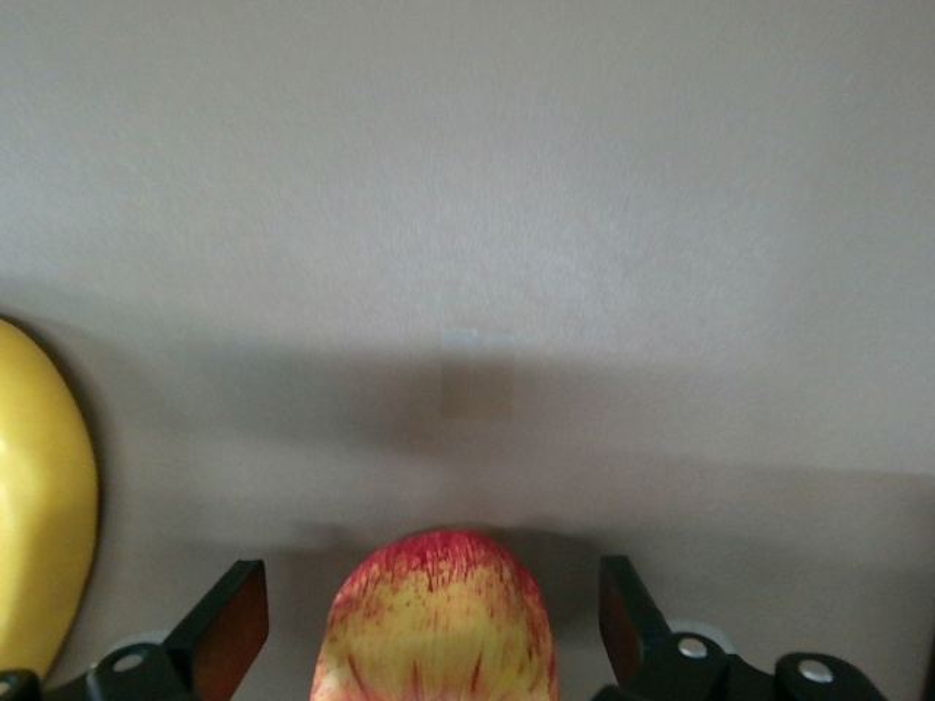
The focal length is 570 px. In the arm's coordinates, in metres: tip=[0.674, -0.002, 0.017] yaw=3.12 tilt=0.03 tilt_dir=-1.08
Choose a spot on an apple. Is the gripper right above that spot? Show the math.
Apple: pixel (433, 621)
Going straight down, the gripper lands at: (436, 570)
Gap right in the picture: about 0.001 m
Gap up in the picture: about -0.002 m
Picture right, in the arm's axes = (cos(yaw), sin(yaw)) = (cos(3.12), sin(3.12)) = (-1.000, 0.022)
Picture up, in the arm's axes = (-sin(yaw), cos(yaw)) = (-0.022, -1.000)
Move = gap right * picture right + gap up * picture up = 0.001 * (-1.000, 0.022) + (-0.002) * (-0.022, -1.000) = (-0.001, 0.002) m
Goal = tip + move = (0.674, -0.002) + (-0.001, 0.002) = (0.673, 0.000) m
Length of the move = sqrt((-0.001)^2 + 0.002^2) = 0.002 m
Lined up (within 0.02 m)? 0.002 < 0.02, so yes
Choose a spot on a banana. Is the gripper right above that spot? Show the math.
Banana: pixel (43, 497)
Going straight down, the gripper lands at: (436, 570)
Gap right in the picture: about -0.115 m
Gap up in the picture: about 0.024 m
Picture right, in the arm's axes = (cos(yaw), sin(yaw)) = (cos(3.12), sin(3.12)) = (-1.000, 0.022)
Picture up, in the arm's axes = (-sin(yaw), cos(yaw)) = (-0.022, -1.000)
Move = gap right * picture right + gap up * picture up = -0.115 * (-1.000, 0.022) + 0.024 * (-0.022, -1.000) = (0.114, -0.027) m
Goal = tip + move = (0.674, -0.002) + (0.114, -0.027) = (0.788, -0.029) m
Length of the move = sqrt(0.114^2 + (-0.027)^2) = 0.117 m
Lined up (within 0.02 m)? 0.117 >= 0.02, so no
